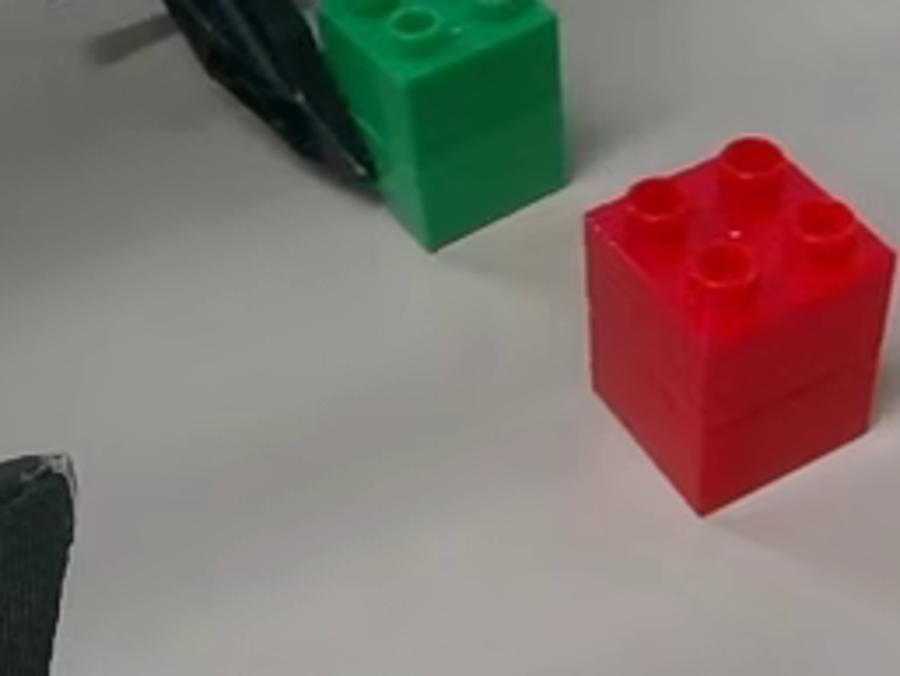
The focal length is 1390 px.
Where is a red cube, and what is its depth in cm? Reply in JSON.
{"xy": [737, 316], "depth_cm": 17.9}
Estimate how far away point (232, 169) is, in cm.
26.7
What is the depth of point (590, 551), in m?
0.198
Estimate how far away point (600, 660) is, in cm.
18.5
